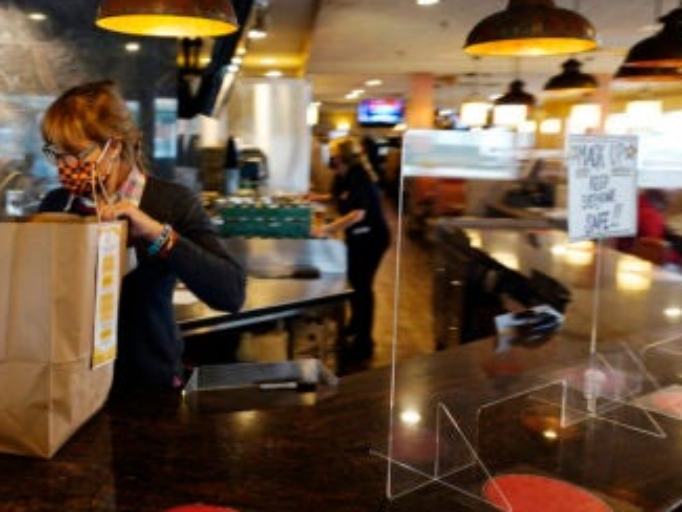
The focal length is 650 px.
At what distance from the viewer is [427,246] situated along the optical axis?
2443 mm

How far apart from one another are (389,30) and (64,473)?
8.27m

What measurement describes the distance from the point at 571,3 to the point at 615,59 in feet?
18.3

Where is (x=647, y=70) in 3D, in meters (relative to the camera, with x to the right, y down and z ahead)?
(1.78, -1.18, 4.57)

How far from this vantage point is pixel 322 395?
180cm

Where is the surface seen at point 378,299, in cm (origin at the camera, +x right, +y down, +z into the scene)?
(33, 47, 803)

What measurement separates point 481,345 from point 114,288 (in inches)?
60.3

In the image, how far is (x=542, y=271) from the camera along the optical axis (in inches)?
117

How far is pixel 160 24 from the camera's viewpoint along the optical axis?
2.27m

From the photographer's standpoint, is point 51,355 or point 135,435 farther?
point 135,435

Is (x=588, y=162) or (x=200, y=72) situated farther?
(x=200, y=72)

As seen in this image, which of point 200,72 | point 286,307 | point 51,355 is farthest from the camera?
point 200,72

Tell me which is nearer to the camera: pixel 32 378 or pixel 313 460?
pixel 32 378

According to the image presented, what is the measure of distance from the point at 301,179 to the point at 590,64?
6737mm

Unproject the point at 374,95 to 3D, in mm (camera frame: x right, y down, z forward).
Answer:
(710, -4281, 17648)

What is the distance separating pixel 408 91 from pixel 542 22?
13.9 meters

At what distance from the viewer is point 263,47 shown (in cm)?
749

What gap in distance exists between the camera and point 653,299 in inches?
125

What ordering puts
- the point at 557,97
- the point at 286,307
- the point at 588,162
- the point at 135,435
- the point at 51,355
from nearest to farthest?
the point at 51,355 < the point at 135,435 < the point at 588,162 < the point at 286,307 < the point at 557,97

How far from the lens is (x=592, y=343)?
2386 millimetres

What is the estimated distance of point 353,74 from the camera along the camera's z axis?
43.5 ft

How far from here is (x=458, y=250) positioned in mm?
2883

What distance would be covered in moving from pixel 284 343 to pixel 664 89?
16.7 metres
